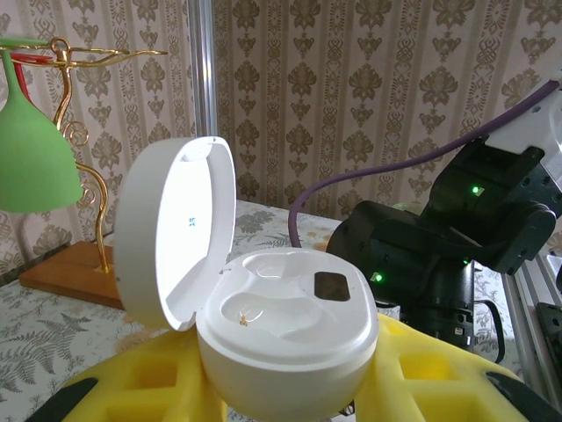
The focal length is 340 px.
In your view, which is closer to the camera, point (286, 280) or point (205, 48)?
point (286, 280)

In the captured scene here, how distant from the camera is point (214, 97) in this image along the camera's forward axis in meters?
0.863

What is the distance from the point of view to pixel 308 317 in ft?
0.231

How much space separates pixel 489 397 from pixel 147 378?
0.062m

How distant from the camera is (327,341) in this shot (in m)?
0.063

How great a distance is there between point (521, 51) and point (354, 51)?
290 mm

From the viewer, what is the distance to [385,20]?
64.9 cm

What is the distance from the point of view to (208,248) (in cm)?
10.5

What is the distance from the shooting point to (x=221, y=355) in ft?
0.202

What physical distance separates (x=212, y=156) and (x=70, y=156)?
36.8 cm

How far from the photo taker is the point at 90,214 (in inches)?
25.69

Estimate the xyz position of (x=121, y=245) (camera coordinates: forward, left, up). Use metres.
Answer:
(0.057, 0.027, -0.006)

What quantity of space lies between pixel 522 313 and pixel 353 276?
1.792 feet

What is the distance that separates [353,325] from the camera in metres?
0.068

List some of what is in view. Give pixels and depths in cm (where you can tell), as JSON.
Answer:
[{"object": "white charging case", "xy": [290, 325], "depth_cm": 6.8}, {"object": "lid", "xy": [175, 229]}]

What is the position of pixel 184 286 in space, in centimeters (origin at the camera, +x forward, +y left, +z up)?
(8.5, 2.5, -1.9)

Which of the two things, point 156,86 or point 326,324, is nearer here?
point 326,324

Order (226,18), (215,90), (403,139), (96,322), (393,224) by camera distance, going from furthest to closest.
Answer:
1. (215,90)
2. (226,18)
3. (403,139)
4. (96,322)
5. (393,224)
